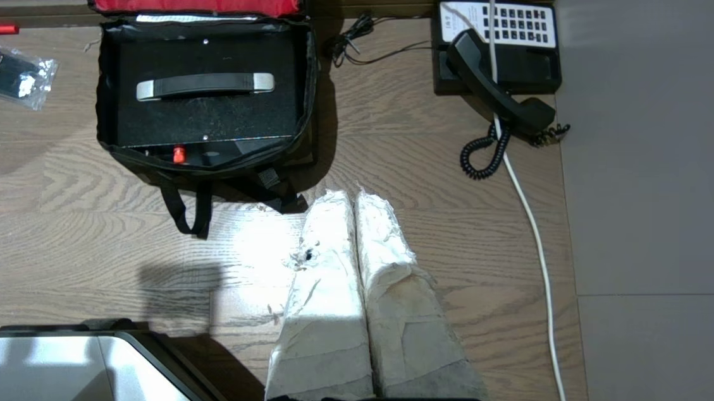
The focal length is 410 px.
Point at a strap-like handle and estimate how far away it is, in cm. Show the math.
Pixel: (217, 83)
Opposite edges: (136, 90), (273, 79)
Apparent size = sqrt((273 - 136)^2 + (90 - 79)^2) = 137 px
Physical size ≈ 20.0 cm
Depth = focal length * physical size / apparent size = 410 * 20.0 / 137 = 59.9 cm
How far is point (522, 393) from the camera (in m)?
0.65
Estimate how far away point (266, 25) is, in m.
0.60
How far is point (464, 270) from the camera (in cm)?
68.4
